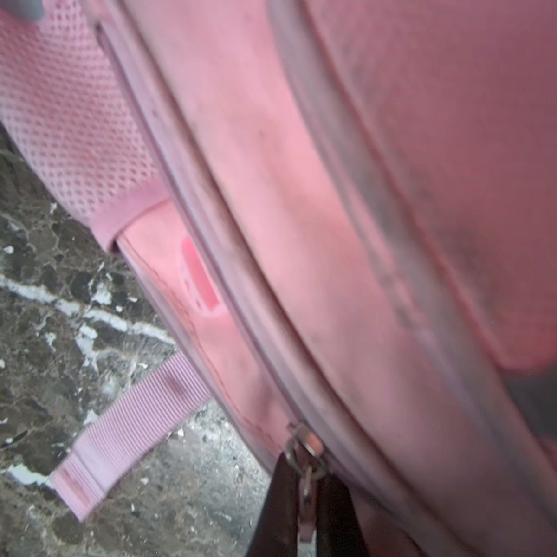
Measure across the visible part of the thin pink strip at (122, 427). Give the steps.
True size ≈ 2.6 cm
Endpoints: (106, 411), (145, 452)
Size in pixels = √((145 − 106)² + (452 − 411)²) = 57 px
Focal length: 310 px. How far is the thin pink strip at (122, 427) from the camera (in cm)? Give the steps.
Depth = focal length × true size ÷ size in pixels = 310 × 2.6 ÷ 57 = 14.1 cm
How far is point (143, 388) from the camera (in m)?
0.146
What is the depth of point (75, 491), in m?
0.152
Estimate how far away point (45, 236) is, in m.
0.155
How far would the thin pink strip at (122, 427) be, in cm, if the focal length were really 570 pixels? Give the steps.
Depth = focal length × true size ÷ size in pixels = 570 × 2.6 ÷ 57 = 26.0 cm
